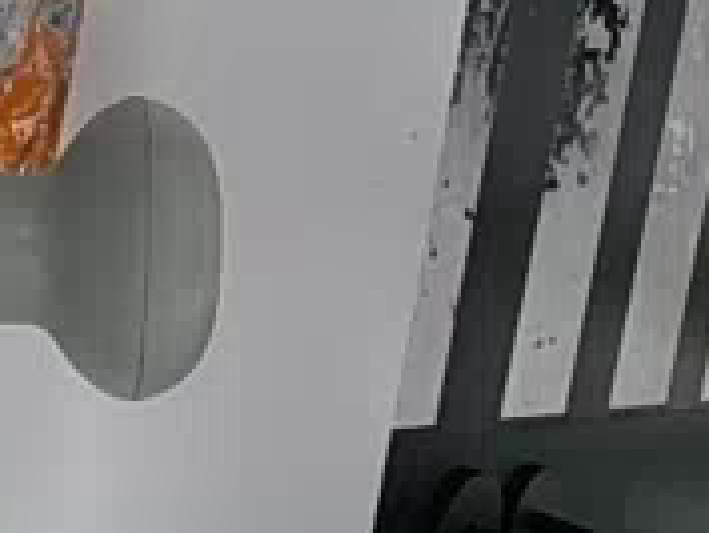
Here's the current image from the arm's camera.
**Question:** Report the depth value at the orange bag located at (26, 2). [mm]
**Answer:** 267 millimeters

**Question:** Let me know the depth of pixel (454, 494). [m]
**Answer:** 2.235 meters

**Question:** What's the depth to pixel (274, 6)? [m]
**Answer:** 0.433 meters

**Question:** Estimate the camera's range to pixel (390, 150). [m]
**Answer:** 0.531 meters

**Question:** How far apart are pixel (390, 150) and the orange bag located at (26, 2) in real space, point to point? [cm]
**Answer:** 29.3 centimeters

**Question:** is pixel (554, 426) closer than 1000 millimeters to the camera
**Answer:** no

